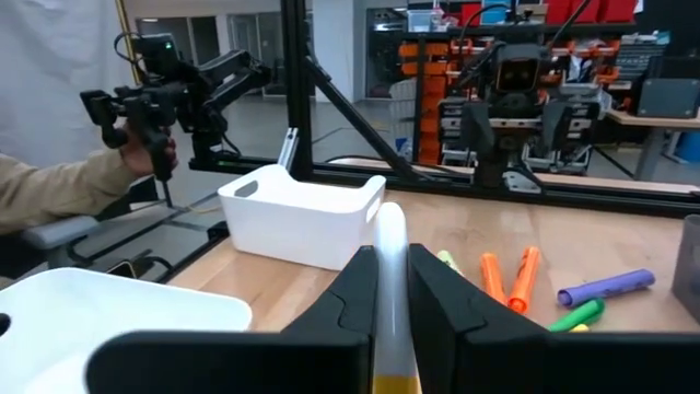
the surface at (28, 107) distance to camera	1.113 meters
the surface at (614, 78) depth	1.830 meters
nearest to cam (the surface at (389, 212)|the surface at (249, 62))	The surface at (389, 212)
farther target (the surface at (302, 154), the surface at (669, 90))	The surface at (669, 90)
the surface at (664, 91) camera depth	1.720 meters
